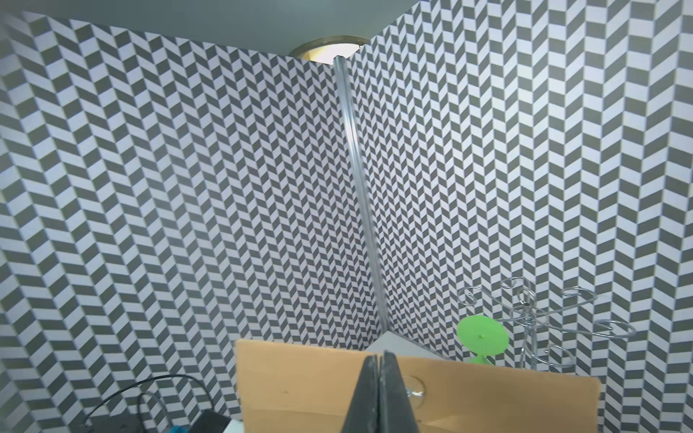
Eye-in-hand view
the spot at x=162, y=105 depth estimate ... 20.9 inches
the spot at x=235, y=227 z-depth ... 25.2 inches
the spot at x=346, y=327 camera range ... 35.3 inches
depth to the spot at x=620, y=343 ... 18.0 inches
